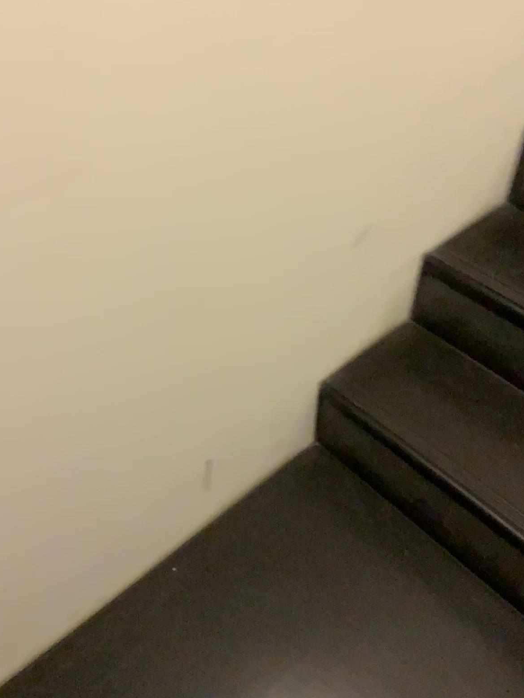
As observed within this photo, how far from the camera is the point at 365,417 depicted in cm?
135

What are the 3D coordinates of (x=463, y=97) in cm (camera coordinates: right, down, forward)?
(33, -42, 119)

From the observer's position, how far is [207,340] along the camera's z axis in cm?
105

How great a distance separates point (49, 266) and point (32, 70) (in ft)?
0.69

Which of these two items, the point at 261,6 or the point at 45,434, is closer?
the point at 261,6

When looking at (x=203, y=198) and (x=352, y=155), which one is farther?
(x=352, y=155)

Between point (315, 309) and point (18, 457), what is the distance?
0.55m

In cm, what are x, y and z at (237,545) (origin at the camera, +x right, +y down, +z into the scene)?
(-4, 36, 134)

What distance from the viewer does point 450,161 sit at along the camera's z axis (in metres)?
1.28

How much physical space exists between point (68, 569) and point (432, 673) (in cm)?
60

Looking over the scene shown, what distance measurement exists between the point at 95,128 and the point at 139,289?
0.76 feet

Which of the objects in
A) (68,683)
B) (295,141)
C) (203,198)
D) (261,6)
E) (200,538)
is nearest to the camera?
(261,6)

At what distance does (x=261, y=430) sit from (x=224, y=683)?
415mm

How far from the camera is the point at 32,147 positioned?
668 mm

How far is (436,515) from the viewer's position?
1.31 m

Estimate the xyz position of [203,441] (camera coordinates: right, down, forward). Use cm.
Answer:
(-10, 15, 120)

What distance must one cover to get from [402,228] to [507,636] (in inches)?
28.1

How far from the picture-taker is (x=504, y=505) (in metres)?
1.20

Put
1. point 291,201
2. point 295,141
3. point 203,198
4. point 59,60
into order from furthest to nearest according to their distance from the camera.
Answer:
point 291,201
point 295,141
point 203,198
point 59,60

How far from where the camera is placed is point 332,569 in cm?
131

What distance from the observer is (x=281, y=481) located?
144cm

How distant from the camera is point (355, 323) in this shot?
1368mm

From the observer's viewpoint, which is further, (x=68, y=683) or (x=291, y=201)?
(x=68, y=683)
